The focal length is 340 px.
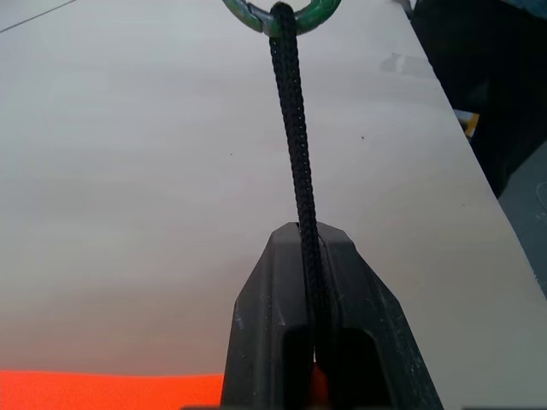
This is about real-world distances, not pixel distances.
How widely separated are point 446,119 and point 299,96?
0.276m

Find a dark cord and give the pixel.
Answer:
[292,136]

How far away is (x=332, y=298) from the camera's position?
6.5cm

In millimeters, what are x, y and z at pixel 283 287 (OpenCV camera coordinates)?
(2, 16, 68)

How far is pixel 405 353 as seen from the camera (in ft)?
0.190

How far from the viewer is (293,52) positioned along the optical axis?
0.231ft

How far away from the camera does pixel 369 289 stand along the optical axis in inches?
2.63

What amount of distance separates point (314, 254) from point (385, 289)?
0.053ft

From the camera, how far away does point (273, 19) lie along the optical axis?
72mm

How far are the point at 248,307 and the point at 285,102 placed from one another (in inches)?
1.67

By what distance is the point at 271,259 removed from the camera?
0.247 feet

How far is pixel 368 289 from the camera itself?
6.7 cm

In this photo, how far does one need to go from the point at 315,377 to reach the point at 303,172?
0.042 meters

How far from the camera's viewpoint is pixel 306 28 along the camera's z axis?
3.06 inches

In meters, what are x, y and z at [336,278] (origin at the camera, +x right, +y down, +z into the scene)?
(0.013, 0.015, 0.069)
